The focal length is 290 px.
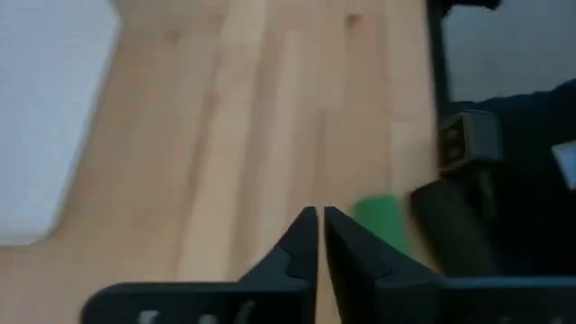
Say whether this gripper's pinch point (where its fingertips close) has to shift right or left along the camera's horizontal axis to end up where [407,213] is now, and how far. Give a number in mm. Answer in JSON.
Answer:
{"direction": "right", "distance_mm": 96}

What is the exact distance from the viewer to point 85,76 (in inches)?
10.86

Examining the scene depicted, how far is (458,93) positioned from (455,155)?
109 mm

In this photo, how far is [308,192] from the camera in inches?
11.03

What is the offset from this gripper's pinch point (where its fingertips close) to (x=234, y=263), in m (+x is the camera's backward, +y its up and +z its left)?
(-0.146, -0.067, 0.059)

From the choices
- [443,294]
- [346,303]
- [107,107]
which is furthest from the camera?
[107,107]

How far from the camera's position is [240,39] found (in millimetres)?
354

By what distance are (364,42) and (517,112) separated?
0.598 ft

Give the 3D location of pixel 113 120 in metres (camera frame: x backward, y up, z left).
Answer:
(-0.311, 0.048, 0.190)

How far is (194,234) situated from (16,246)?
160mm

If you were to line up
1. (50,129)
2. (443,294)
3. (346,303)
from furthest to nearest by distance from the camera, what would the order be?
(50,129) → (346,303) → (443,294)

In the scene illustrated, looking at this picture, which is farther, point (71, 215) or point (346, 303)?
point (71, 215)

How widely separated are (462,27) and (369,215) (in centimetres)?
28.9

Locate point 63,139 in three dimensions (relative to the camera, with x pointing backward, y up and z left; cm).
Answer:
(-25.6, 2.3, 20.2)

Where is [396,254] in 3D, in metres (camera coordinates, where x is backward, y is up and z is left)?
(-0.069, -0.021, -0.025)

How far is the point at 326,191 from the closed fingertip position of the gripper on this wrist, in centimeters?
17.3

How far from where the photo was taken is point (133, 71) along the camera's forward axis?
1.100 feet

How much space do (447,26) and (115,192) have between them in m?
0.425

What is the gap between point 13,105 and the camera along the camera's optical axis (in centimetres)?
20.4

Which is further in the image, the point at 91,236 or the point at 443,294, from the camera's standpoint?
the point at 91,236

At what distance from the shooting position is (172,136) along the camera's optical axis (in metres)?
0.304

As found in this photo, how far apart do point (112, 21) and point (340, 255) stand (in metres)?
0.357

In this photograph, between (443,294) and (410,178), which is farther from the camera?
(410,178)

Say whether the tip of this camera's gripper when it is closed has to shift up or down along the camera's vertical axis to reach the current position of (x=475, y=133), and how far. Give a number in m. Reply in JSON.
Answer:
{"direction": "up", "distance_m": 0.045}

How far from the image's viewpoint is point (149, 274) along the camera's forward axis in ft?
0.830

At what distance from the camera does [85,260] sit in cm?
25.7

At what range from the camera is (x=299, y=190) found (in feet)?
0.921
